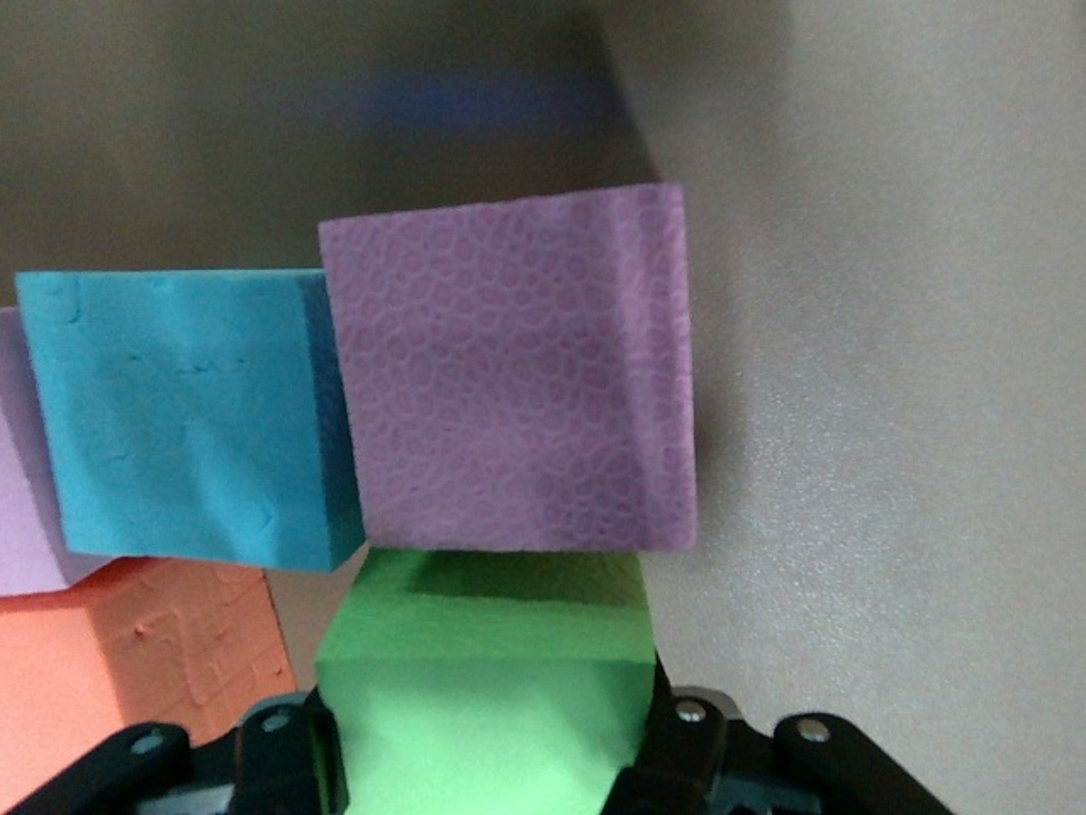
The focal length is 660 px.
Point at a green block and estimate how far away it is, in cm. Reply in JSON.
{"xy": [484, 678], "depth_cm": 11.0}
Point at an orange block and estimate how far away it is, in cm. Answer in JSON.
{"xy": [163, 640], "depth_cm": 15.9}
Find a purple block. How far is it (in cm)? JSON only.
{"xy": [36, 561], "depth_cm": 13.6}
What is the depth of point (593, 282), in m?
0.102
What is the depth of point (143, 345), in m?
0.122
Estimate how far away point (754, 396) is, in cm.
16.6
